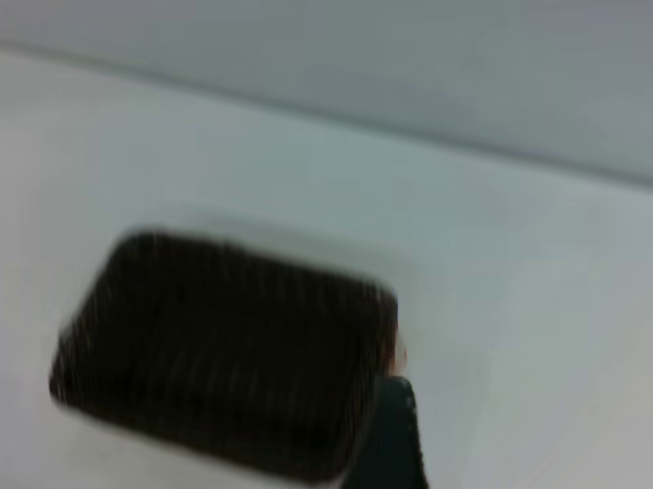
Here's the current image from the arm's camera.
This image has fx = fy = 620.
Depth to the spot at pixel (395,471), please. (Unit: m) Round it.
About 0.09 m
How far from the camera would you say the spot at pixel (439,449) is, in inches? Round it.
About 22 in
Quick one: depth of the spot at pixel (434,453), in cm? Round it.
About 56 cm
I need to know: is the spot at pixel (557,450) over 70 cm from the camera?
No
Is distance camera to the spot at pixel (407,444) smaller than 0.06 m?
No
